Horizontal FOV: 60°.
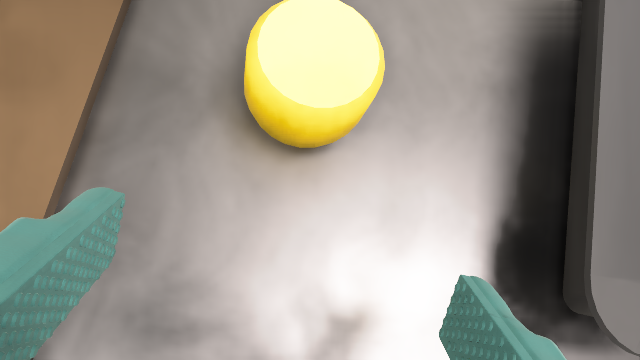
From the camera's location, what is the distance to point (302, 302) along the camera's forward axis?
241mm

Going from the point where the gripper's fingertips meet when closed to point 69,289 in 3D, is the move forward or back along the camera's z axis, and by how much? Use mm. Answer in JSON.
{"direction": "back", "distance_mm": 45}

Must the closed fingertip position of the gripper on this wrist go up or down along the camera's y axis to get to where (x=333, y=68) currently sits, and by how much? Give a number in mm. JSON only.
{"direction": "up", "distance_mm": 73}

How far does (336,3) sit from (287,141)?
6.2 cm

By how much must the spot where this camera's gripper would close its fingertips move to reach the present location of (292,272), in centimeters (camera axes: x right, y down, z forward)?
(-0.2, 1.2, 6.1)

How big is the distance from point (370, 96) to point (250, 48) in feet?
0.171

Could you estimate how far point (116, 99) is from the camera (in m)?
0.251

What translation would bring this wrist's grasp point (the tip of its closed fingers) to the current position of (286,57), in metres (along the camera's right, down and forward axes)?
(-0.003, -0.077, 0.038)

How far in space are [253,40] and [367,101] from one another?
0.052 metres

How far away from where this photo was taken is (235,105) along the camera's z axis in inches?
10.21

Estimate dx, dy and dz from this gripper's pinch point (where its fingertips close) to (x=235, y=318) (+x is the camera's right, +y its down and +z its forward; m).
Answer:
(-0.025, 0.030, 0.052)

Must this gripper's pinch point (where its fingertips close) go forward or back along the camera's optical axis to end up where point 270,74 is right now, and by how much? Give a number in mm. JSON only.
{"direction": "forward", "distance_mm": 35}

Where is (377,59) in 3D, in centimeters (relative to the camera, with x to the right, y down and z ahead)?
(2.3, -4.9, 22.8)

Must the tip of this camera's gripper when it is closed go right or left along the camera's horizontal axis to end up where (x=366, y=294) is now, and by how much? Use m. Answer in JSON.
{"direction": "right", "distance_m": 0.031}

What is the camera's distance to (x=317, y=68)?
223mm

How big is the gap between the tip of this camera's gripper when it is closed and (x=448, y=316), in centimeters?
5.6

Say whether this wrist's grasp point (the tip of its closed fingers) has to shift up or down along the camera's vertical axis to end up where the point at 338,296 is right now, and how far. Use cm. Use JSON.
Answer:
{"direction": "down", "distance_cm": 2.2}

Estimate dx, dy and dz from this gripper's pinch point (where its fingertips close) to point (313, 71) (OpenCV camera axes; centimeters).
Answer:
(0.8, -7.2, 3.9)

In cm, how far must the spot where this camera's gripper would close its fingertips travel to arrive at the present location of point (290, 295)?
6.2

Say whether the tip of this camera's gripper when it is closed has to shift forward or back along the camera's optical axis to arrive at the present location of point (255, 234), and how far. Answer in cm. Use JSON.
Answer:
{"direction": "forward", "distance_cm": 6.2}
